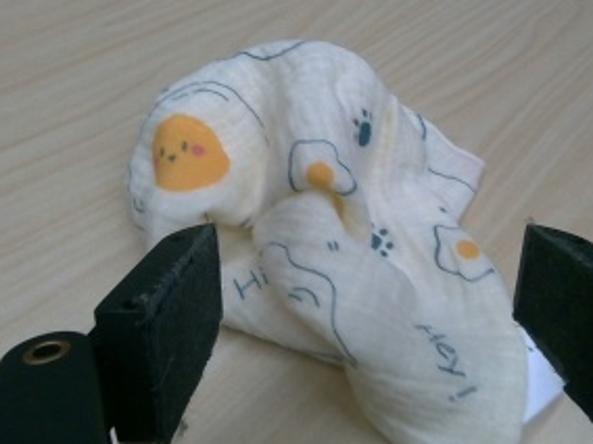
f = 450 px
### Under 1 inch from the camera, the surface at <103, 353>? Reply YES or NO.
NO

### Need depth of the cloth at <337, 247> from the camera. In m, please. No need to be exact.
0.15 meters

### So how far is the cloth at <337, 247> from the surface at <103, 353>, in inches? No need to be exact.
4 inches

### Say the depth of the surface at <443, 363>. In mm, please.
140 millimeters

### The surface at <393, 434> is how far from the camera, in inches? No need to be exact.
6 inches

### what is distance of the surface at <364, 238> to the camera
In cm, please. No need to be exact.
16 centimeters

